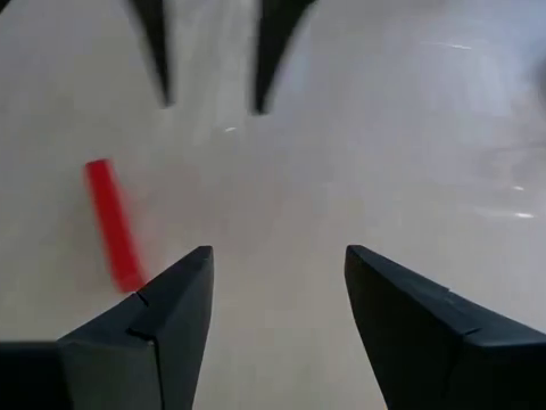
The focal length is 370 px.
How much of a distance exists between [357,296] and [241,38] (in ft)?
0.926

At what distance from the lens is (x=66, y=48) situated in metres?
0.281

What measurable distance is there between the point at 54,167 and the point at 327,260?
18.5cm

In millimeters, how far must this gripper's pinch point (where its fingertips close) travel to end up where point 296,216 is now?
135

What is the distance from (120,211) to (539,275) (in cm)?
27.3

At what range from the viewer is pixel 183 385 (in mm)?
74

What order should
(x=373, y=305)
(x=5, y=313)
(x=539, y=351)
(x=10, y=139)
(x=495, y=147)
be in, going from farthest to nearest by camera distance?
(x=495, y=147) > (x=10, y=139) > (x=5, y=313) > (x=373, y=305) > (x=539, y=351)

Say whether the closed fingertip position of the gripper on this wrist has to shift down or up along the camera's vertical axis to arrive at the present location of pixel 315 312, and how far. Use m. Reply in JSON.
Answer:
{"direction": "down", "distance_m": 0.046}

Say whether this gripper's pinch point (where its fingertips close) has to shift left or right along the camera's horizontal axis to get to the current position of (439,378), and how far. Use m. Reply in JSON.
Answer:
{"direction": "right", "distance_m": 0.025}

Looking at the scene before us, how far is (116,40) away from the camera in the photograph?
0.294 meters

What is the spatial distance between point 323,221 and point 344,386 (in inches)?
3.86

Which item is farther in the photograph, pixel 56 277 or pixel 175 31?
pixel 175 31

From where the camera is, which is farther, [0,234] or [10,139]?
[10,139]

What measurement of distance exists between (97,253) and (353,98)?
0.224 m

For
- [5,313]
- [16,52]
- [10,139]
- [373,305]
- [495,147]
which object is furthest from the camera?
[495,147]

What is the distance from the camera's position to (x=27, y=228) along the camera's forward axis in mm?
210

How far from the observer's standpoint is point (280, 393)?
198 millimetres

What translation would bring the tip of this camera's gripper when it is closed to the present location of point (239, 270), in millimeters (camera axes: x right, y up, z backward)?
(-25, -22, -113)

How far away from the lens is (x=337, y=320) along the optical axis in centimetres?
22.0

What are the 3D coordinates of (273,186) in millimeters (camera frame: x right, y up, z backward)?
(0, 13, -252)

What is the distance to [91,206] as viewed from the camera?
0.733 ft

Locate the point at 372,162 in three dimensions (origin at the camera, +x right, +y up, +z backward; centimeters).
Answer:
(7.3, 3.2, -27.6)

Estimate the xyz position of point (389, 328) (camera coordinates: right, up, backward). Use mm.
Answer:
(26, -27, -83)

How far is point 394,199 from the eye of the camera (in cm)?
26.3

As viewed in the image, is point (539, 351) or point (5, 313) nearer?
point (539, 351)

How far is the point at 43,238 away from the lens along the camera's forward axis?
0.210 metres

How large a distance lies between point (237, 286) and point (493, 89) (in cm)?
29.3
